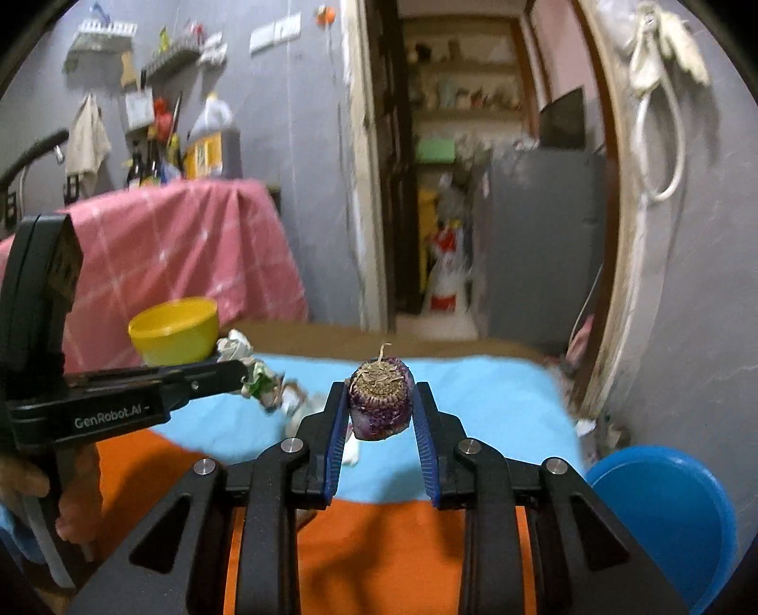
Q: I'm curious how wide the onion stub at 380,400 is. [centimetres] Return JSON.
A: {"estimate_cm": 2.6}
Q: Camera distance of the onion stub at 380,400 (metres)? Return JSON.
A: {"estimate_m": 0.113}
